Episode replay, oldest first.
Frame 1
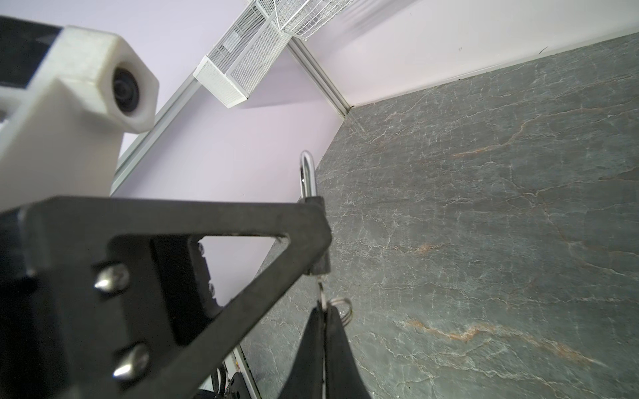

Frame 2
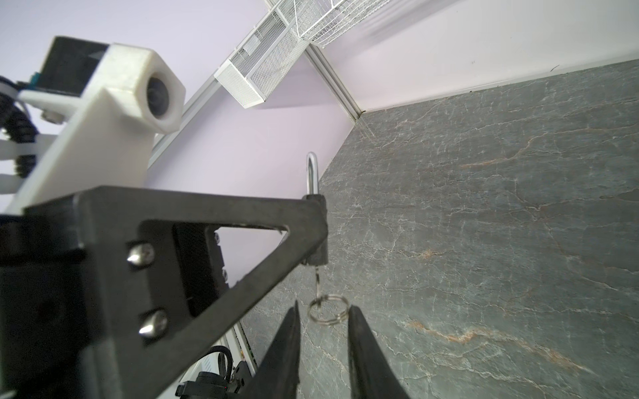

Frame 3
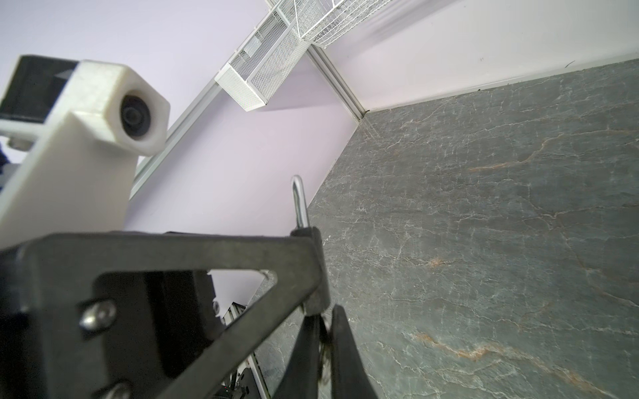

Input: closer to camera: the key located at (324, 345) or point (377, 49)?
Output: The key located at (324, 345).
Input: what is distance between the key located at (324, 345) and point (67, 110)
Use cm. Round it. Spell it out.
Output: Thirteen centimetres.
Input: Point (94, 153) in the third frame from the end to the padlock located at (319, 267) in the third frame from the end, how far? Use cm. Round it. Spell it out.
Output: Eleven centimetres.
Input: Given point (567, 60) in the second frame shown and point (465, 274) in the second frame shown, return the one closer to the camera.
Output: Point (465, 274) in the second frame shown.
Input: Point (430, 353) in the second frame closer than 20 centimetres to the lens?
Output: No.
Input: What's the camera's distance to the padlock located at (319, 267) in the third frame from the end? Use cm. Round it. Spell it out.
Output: Nine centimetres.
